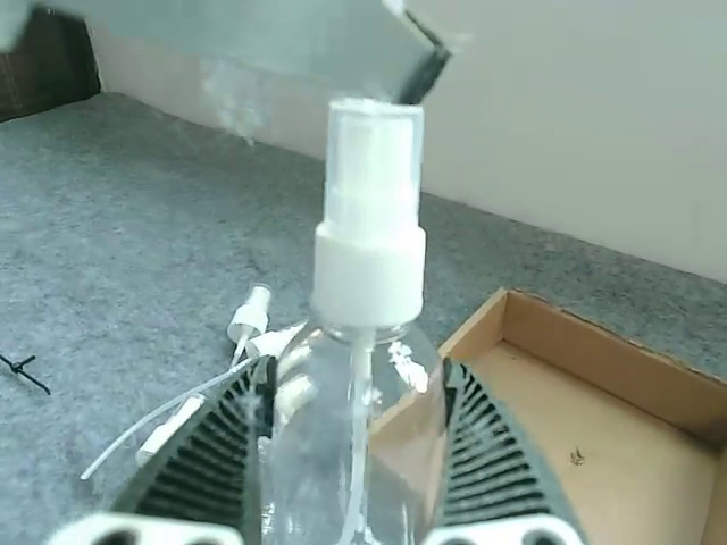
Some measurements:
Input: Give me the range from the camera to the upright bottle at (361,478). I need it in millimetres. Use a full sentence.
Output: The depth of the upright bottle at (361,478) is 110 mm.
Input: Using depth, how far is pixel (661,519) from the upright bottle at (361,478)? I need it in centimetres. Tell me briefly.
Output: Straight-line distance, pixel (661,519) to the upright bottle at (361,478): 21.6 cm.
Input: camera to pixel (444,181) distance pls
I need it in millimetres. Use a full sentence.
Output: The camera sees pixel (444,181) at a depth of 500 mm.
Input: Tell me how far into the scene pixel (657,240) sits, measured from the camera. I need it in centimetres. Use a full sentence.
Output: The distance between the lens and pixel (657,240) is 43.0 cm.
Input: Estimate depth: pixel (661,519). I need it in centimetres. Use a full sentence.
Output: Pixel (661,519) is at a depth of 25.1 cm.
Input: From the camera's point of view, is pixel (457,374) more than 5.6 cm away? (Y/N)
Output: Y.
